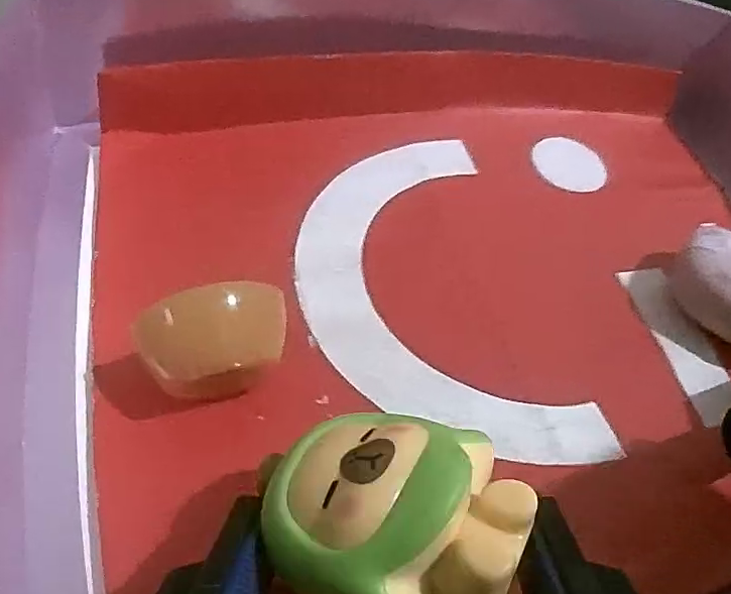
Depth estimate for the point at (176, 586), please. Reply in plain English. The estimated depth of the point at (176, 586) from the camera is 3.4 in.
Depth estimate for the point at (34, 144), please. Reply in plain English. The estimated depth of the point at (34, 144) from the camera is 7.6 in.
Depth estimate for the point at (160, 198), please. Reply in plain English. The estimated depth of the point at (160, 198) from the camera is 7.8 in.
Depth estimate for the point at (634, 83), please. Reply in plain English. The estimated depth of the point at (634, 83) from the camera is 10.4 in.
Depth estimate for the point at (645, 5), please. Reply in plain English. The estimated depth of the point at (645, 5) from the camera is 9.4 in.
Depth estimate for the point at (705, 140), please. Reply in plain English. The estimated depth of the point at (705, 140) from the camera is 10.7 in.
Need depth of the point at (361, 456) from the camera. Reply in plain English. From the look of it, the point at (361, 456) is 4.1 in from the camera.
